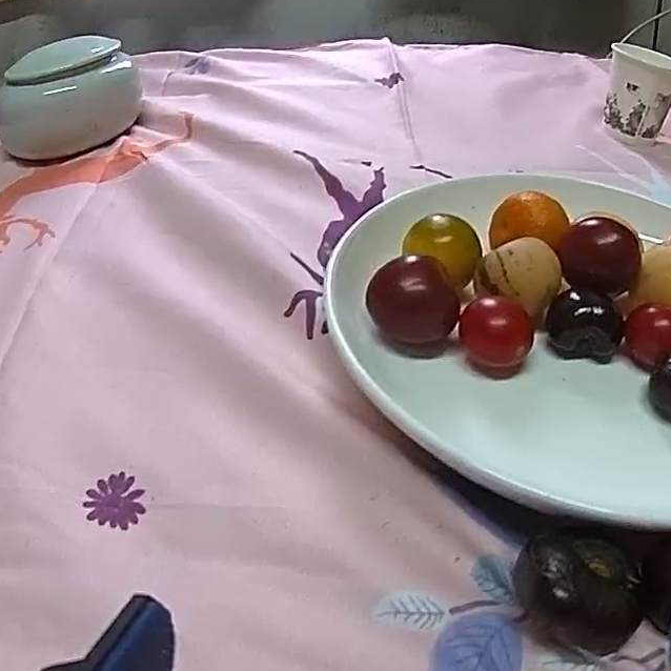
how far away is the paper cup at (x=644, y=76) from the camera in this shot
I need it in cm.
roughly 47.1 cm
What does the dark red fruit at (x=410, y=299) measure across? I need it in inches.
roughly 1.4 in
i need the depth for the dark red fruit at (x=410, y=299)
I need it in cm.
roughly 26.4 cm
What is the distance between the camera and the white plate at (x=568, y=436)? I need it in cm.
roughly 25.7 cm
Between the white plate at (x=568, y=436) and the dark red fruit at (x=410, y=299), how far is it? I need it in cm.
roughly 8.6 cm
